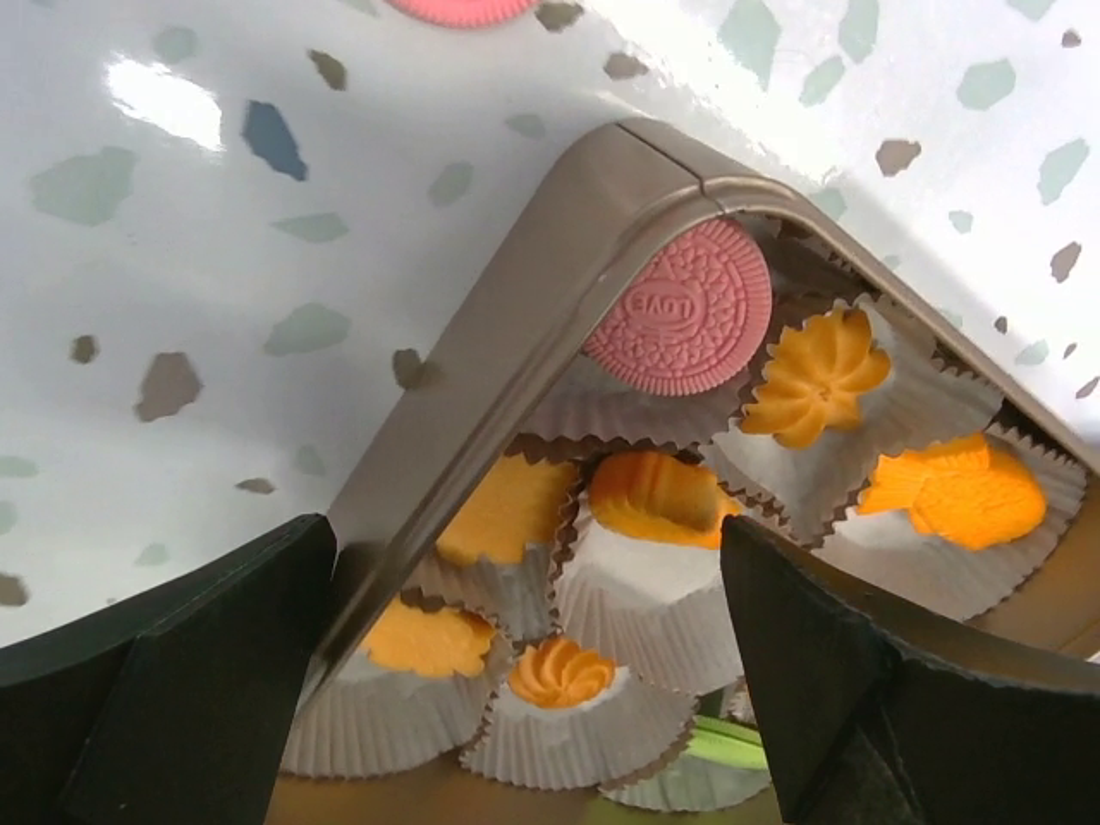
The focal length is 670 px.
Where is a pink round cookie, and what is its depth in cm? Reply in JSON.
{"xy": [712, 262], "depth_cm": 11.6}
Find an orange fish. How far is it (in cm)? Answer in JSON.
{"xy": [968, 490], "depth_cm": 18.3}
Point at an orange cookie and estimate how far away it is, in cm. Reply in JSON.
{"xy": [650, 497], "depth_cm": 15.5}
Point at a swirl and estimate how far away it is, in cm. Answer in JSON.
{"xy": [556, 674], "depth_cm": 20.1}
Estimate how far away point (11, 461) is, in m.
0.16
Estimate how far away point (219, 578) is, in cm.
10.3
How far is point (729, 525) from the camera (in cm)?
14.4
